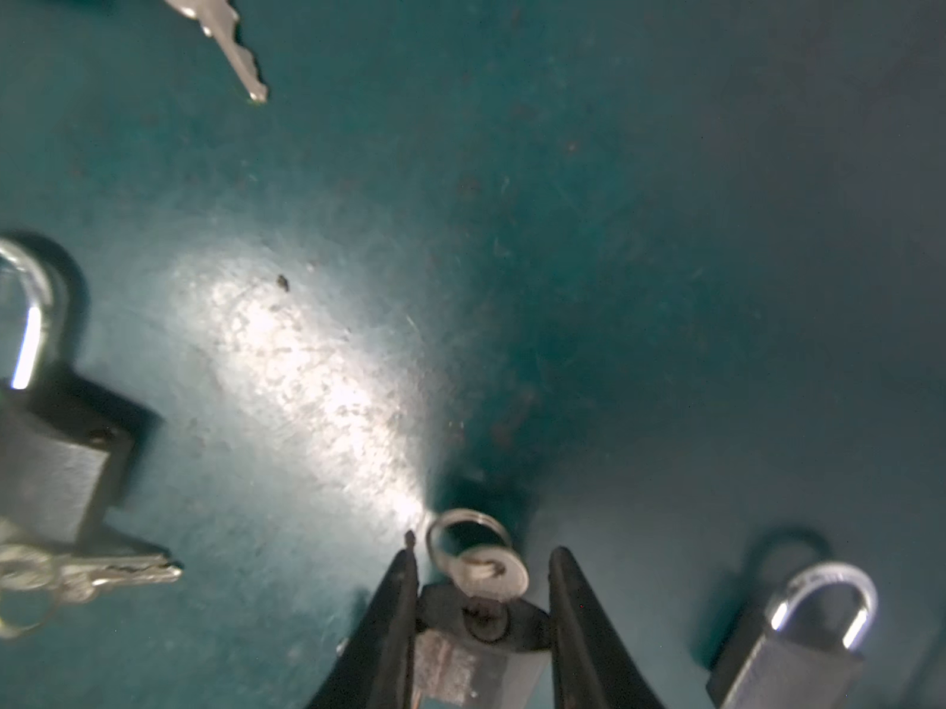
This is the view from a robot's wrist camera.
Input: Suppose the key at (223, 23) stays put and the dark grey padlock at (53, 451) gets nudged away from it. Seen from the camera, does the dark grey padlock at (53, 451) slide left or right?
(A) right (B) left
Output: (B)
Input: If the key at (223, 23) is going to bump into the dark grey padlock at (53, 451) by moving sideways, it has to move which way in the picture, left or right?
(A) left (B) right
Output: (A)
